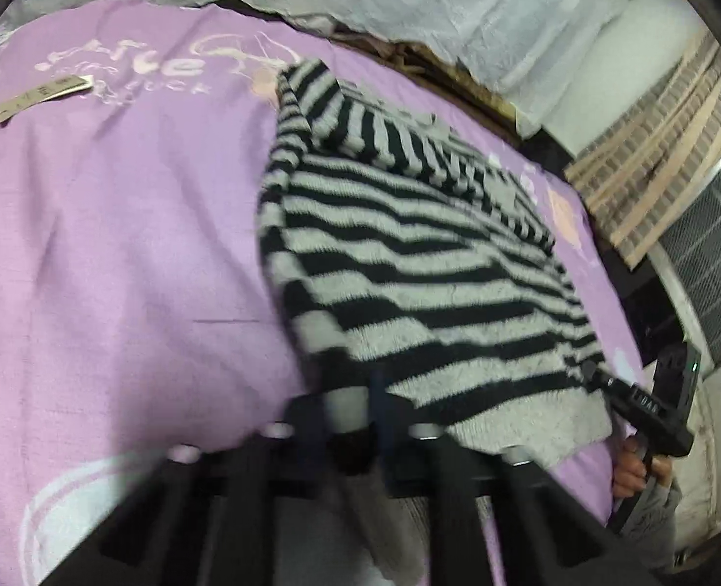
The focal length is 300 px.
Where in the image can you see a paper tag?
(40, 95)

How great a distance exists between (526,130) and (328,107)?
0.884 metres

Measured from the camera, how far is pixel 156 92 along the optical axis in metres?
0.168

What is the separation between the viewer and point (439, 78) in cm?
62.8

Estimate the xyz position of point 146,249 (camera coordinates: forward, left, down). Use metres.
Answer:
(0.111, 0.097, -0.020)

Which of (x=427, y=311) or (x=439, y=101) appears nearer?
(x=427, y=311)

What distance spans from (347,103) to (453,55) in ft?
1.638

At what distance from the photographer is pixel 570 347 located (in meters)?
0.259

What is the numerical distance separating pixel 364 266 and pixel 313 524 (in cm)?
12.4

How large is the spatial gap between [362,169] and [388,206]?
3.9 cm

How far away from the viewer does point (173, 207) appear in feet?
0.424

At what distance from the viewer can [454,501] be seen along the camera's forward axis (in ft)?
0.168

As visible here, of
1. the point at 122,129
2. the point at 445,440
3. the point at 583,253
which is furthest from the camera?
the point at 583,253

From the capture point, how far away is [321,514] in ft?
0.291

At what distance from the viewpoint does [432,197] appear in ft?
0.786

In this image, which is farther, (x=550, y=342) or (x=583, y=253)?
(x=583, y=253)

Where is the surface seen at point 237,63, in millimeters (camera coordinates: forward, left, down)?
(260, 143, -275)

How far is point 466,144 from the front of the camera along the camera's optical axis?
0.427 metres
